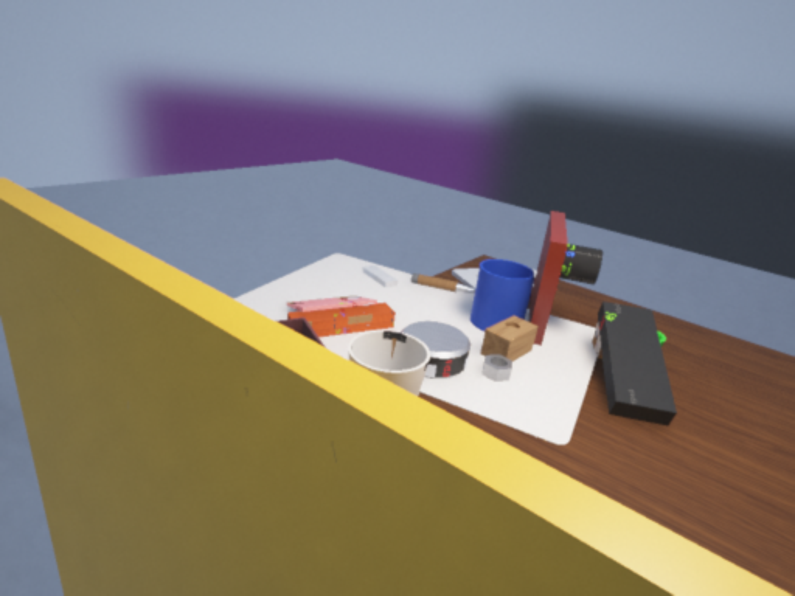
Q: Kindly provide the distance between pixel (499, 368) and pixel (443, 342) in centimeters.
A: 7.0 cm.
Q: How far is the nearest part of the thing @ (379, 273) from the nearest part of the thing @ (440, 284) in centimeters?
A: 2.4 cm.
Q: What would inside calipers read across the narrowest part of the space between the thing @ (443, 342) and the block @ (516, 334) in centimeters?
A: 2.6 cm.
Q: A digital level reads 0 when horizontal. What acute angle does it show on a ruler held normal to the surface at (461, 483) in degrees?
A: 0 degrees.
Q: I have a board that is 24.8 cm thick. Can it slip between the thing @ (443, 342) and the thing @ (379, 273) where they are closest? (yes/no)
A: No.
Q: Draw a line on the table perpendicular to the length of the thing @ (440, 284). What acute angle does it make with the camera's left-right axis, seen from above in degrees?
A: 77 degrees.
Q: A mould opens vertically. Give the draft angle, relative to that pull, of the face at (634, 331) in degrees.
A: 73 degrees.
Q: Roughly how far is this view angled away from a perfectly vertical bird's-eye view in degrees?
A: 66 degrees.
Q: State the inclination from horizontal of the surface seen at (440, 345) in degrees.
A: 1 degree.
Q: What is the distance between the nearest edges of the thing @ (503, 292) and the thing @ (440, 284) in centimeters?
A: 2.8 cm.
